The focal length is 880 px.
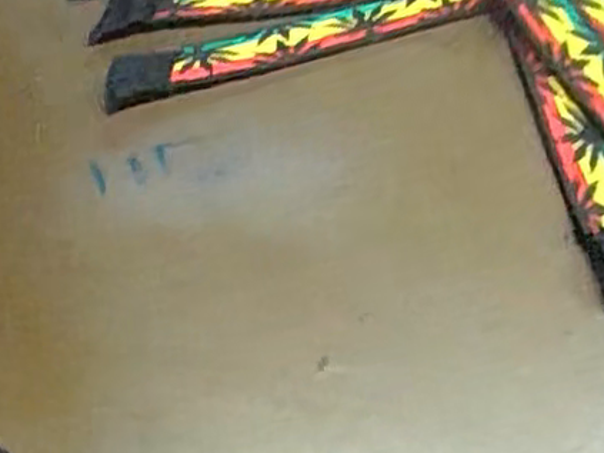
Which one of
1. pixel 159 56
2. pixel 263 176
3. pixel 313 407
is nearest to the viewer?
pixel 313 407

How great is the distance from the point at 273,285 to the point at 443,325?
0.209 feet

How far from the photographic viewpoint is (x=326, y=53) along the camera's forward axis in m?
0.430

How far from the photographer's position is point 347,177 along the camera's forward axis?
373 mm

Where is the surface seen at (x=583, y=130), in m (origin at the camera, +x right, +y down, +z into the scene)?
(0.113, -0.040, 0.413)

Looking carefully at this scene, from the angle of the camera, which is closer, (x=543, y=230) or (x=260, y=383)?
(x=260, y=383)

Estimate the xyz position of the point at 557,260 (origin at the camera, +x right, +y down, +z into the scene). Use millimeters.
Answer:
(94, 14, 373)

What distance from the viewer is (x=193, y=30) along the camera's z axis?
1.398 feet

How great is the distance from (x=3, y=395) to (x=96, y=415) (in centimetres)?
3.7

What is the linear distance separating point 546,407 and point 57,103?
0.226 metres

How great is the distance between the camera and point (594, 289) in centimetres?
37.1

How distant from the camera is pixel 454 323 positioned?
1.146ft

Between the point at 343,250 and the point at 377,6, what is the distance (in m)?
0.146

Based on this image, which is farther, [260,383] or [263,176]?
[263,176]

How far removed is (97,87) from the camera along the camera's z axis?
1.279ft

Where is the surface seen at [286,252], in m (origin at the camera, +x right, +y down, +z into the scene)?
(-0.008, 0.010, 0.353)

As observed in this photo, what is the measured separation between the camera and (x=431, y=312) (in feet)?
1.148

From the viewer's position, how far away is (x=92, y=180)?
0.368 meters

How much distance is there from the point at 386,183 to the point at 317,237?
1.48 inches

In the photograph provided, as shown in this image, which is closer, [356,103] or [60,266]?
[60,266]

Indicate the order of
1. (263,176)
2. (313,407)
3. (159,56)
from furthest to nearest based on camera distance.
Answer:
(159,56) > (263,176) > (313,407)

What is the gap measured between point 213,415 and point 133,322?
4.7 centimetres

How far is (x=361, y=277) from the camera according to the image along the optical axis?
1.150 feet
